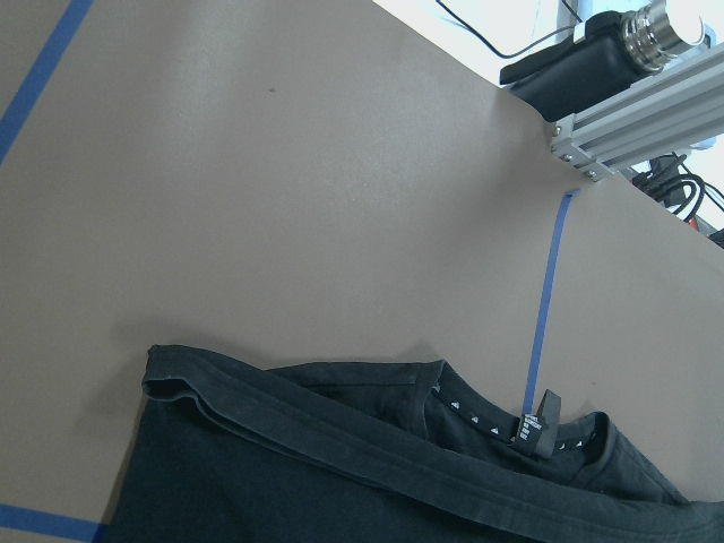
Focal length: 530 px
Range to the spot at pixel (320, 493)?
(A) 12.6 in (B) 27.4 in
A
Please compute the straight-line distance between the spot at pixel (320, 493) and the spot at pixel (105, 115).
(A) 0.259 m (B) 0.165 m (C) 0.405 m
A
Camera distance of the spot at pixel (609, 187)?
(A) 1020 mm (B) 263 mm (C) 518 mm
C
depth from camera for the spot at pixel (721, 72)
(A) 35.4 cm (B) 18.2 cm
A
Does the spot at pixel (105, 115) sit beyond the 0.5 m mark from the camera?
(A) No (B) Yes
A
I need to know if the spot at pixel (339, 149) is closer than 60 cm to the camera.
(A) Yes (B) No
A
